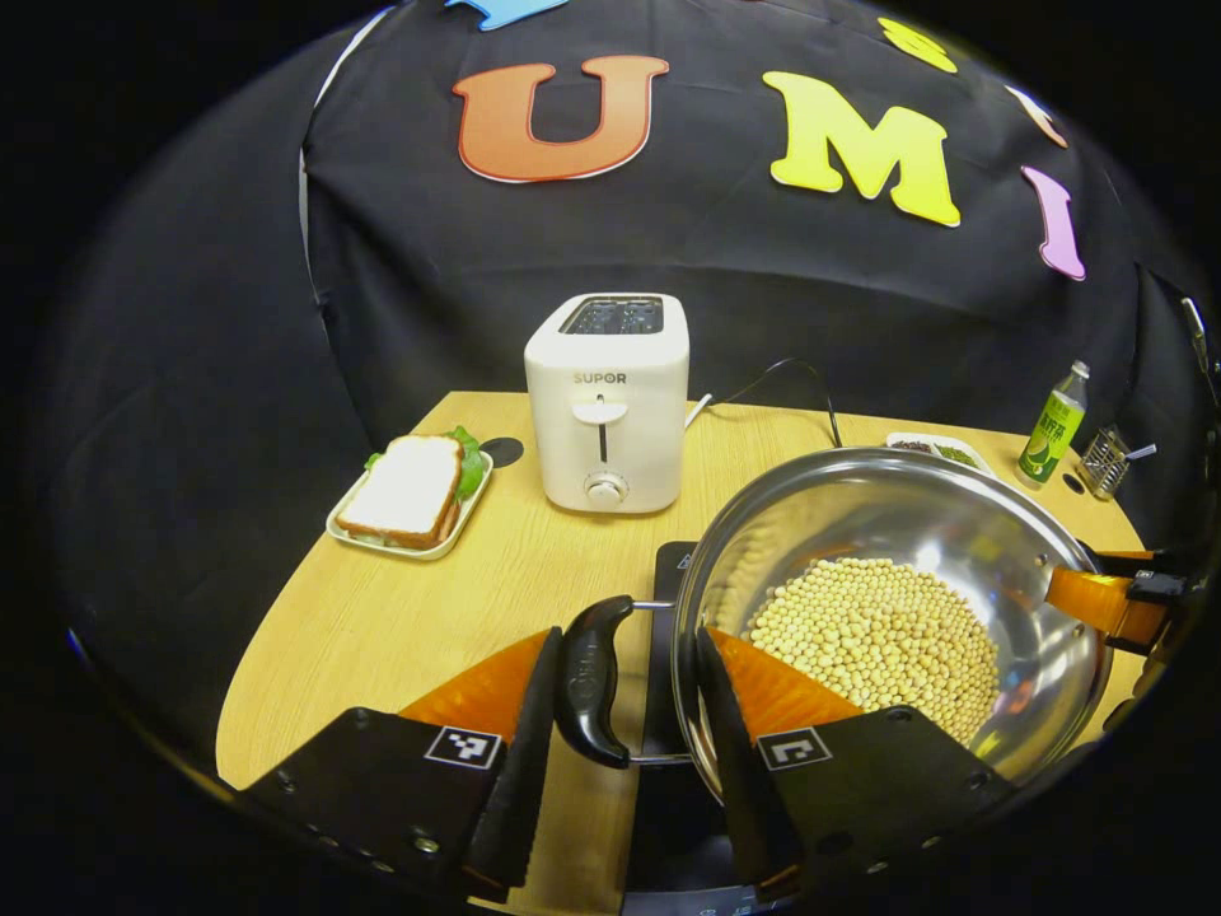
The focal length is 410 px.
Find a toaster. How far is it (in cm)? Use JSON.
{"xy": [608, 351], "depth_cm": 22.9}
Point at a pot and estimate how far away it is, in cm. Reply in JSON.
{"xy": [868, 504], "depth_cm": 21.5}
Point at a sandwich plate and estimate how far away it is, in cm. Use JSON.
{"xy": [365, 542], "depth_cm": 27.2}
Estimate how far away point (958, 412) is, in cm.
51.6
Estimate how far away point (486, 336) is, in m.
0.508
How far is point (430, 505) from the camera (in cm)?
28.1
